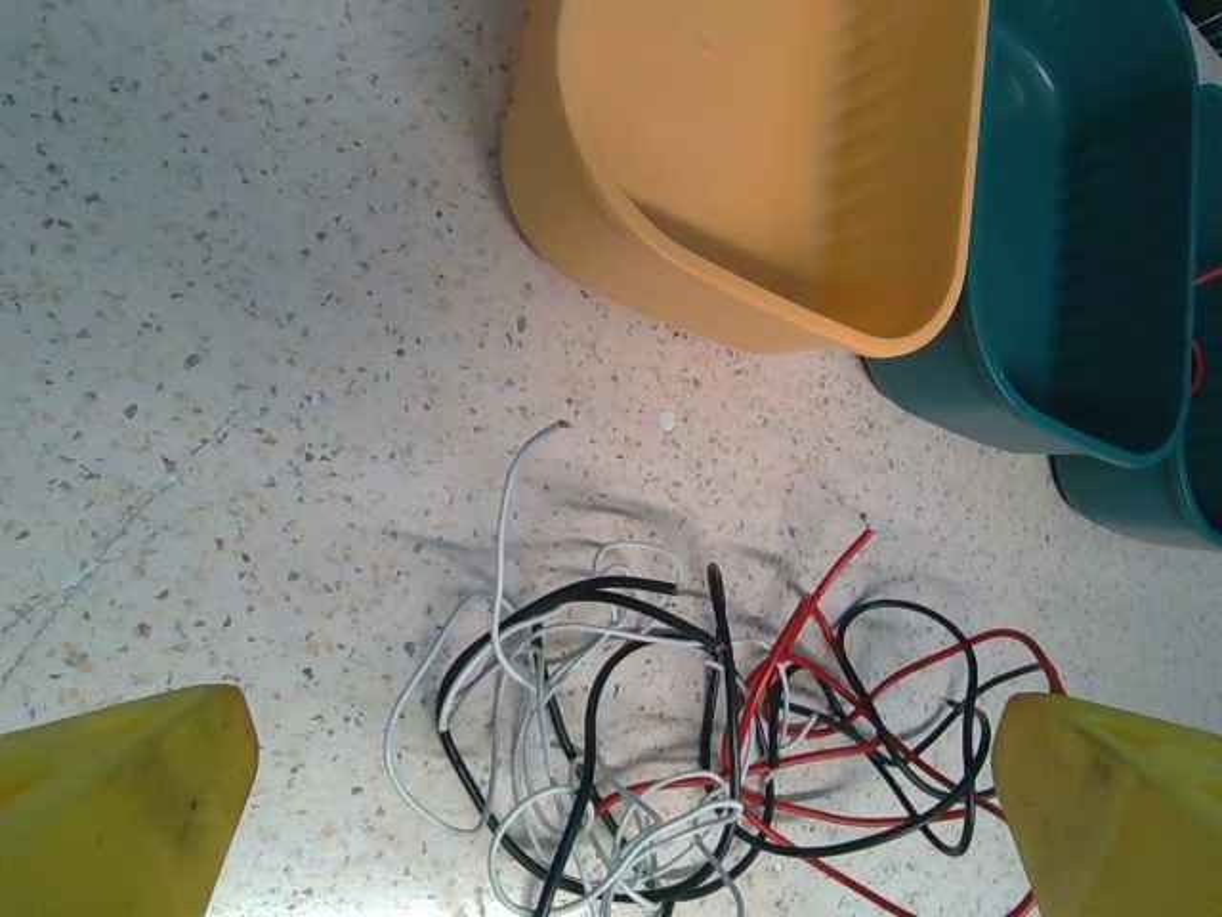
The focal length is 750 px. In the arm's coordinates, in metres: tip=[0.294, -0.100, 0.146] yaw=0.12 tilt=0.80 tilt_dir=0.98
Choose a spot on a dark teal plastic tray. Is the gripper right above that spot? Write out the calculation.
Dark teal plastic tray: at (1058, 358)
Spot straight below the gripper: (351, 623)
Offset right in the image ≈ 0.344 m
Offset up in the image ≈ 0.117 m
Image right, in the arm's axes = (cos(yaw), sin(yaw)) = (cos(0.12), sin(0.12)) = (0.993, 0.120)
Image up, in the arm's axes = (-sin(yaw), cos(yaw)) = (-0.120, 0.993)
Move = offset right * image right + offset up * image up = 0.344 * (0.993, 0.120) + 0.117 * (-0.120, 0.993) = (0.328, 0.157) m
Target = tip + move = (0.294, -0.100) + (0.328, 0.157) = (0.622, 0.057) m
Distance to move = sqrt(0.328^2 + 0.157^2) = 0.364 m
Lined up (within 0.02 m)? 0.364 >= 0.02, so no
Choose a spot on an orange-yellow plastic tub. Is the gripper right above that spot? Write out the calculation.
Orange-yellow plastic tub: at (749, 170)
Spot straight below the gripper: (351, 623)
Offset right in the image ≈ 0.143 m
Offset up in the image ≈ 0.167 m
Image right, in the arm's axes = (cos(yaw), sin(yaw)) = (cos(0.12), sin(0.12)) = (0.993, 0.120)
Image up, in the arm's axes = (-sin(yaw), cos(yaw)) = (-0.120, 0.993)
Move = offset right * image right + offset up * image up = 0.143 * (0.993, 0.120) + 0.167 * (-0.120, 0.993) = (0.122, 0.183) m
Target = tip + move = (0.294, -0.100) + (0.122, 0.183) = (0.416, 0.083) m
Distance to move = sqrt(0.122^2 + 0.183^2) = 0.220 m
Lined up (within 0.02 m)? 0.220 >= 0.02, so no
